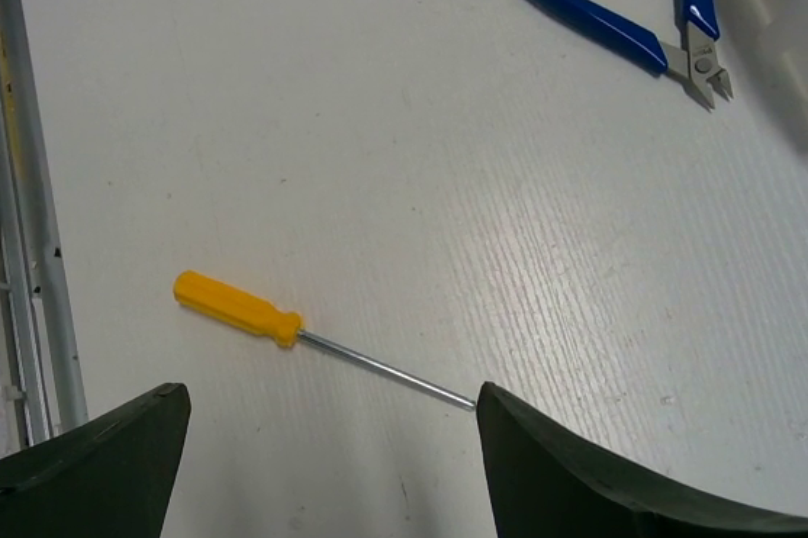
**Question:** In OpenGL-style texture coordinates with v = 0 at the bottom of the image, which has the greater v, the blue pliers at 692,63 or the yellow screwdriver at 199,292?
**Answer:** the blue pliers

**Question:** If the yellow screwdriver at 199,292 slid into the blue pliers at 692,63, which way would the blue pliers at 692,63 get knocked from the camera's view, right or left?
**Answer:** right

**Question:** Which side of the blue pliers at 692,63, left or right as the camera sees it, would you poke so that it slides closer to the yellow screwdriver at 199,292?
**Answer:** right

